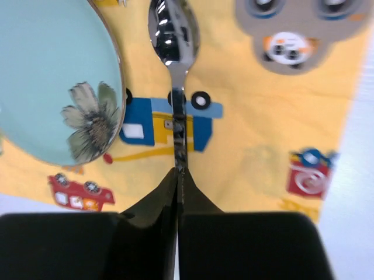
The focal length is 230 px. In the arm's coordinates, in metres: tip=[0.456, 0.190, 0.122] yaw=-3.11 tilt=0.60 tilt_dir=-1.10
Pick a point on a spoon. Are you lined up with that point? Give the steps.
Spoon: at (173, 35)
Spot straight below the gripper: (206, 133)
Offset right in the image ~ -0.024 m
Offset up in the image ~ 0.088 m
Image right, in the arm's axes = (cos(yaw), sin(yaw)) = (cos(-3.11), sin(-3.11)) = (-1.000, -0.032)
Image up, in the arm's axes = (-sin(yaw), cos(yaw)) = (0.032, -1.000)
Move = offset right * image right + offset up * image up = -0.024 * (-1.000, -0.032) + 0.088 * (0.032, -1.000) = (0.027, -0.087) m
Target = tip + move = (0.456, 0.190) + (0.027, -0.087) = (0.483, 0.103) m
Length of the move = sqrt(0.027**2 + (-0.087)**2) = 0.091 m
Lined up (within 0.02 m)? 0.091 >= 0.02, so no
